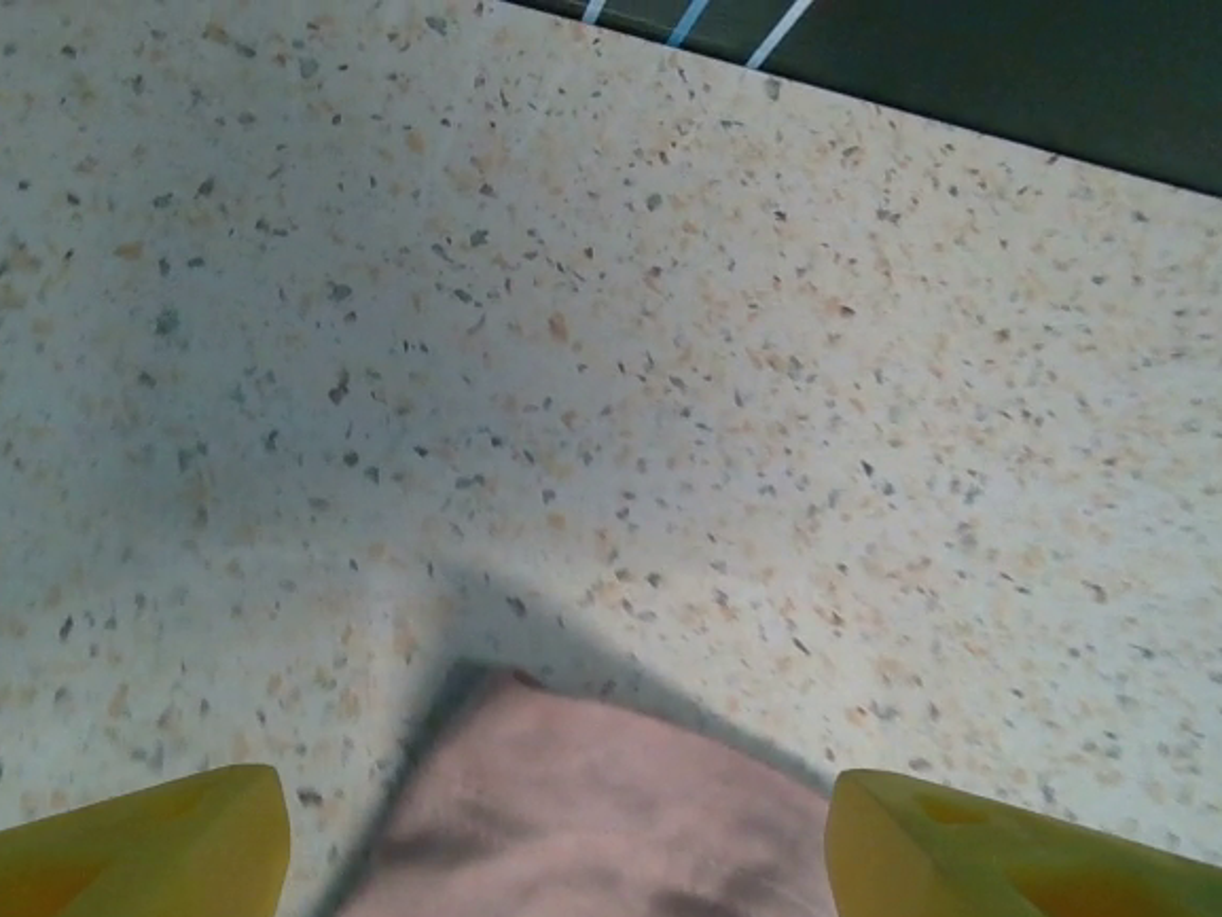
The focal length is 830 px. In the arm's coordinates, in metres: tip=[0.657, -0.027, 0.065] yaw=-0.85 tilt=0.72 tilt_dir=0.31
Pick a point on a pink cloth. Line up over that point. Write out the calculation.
Pink cloth: pixel (583, 858)
Spot straight below the gripper: (466, 761)
Gap right in the picture ≈ 0.020 m
Gap up in the picture ≈ -0.016 m
Picture right, in the arm's axes = (cos(yaw), sin(yaw)) = (cos(-0.85), sin(-0.85)) = (0.660, -0.751)
Picture up, in the arm's axes = (-sin(yaw), cos(yaw)) = (0.751, 0.660)
Move = gap right * picture right + gap up * picture up = 0.020 * (0.660, -0.751) + (-0.016) * (0.751, 0.660) = (0.001, -0.026) m
Target = tip + move = (0.657, -0.027) + (0.001, -0.026) = (0.658, -0.053) m
Distance to move = sqrt(0.001^2 + (-0.026)^2) = 0.026 m
Lined up to begin with (within 0.02 m)? 0.026 >= 0.02, so no
